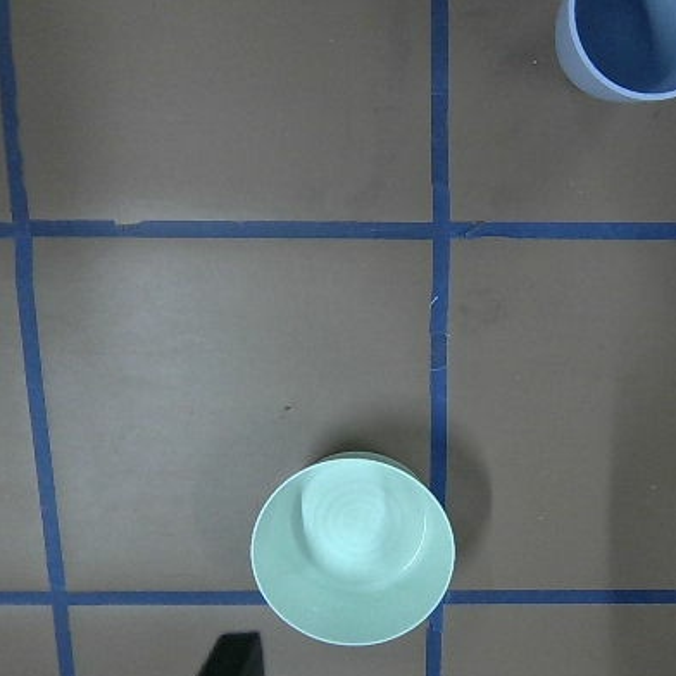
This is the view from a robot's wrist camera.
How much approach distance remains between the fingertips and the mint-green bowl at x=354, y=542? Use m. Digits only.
0.350
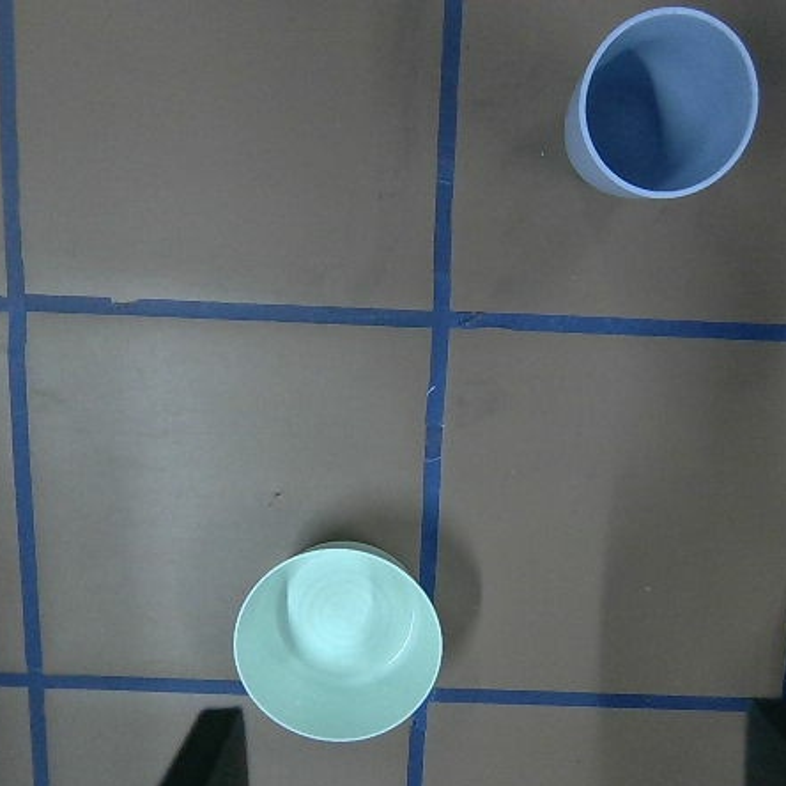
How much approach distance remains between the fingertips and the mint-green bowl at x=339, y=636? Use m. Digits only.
0.350
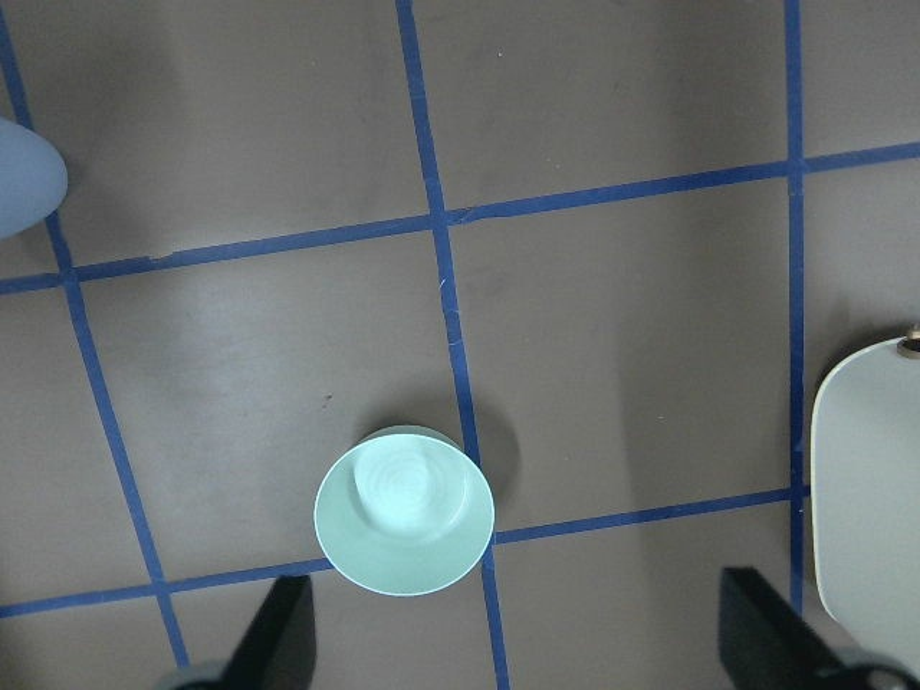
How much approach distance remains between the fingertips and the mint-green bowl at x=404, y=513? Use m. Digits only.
0.325
